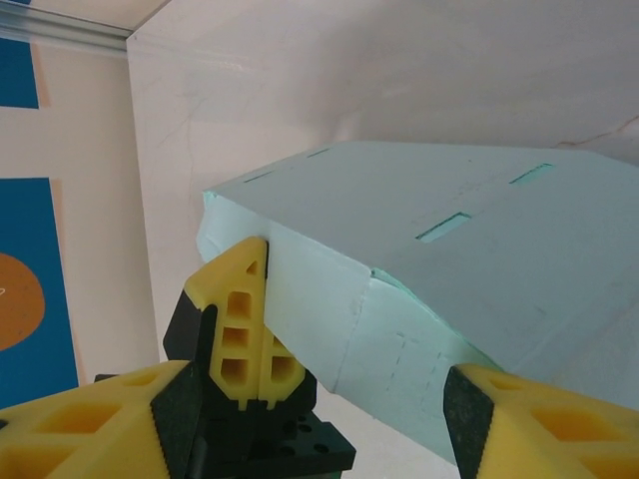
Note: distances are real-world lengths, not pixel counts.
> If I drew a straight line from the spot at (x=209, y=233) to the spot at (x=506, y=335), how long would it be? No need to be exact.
0.17 m
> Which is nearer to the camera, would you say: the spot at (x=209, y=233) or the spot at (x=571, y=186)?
the spot at (x=571, y=186)
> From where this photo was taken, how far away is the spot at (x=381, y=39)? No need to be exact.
0.29 m
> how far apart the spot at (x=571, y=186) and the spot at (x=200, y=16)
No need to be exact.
0.46 m
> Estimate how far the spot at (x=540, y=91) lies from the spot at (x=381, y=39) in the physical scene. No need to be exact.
0.12 m
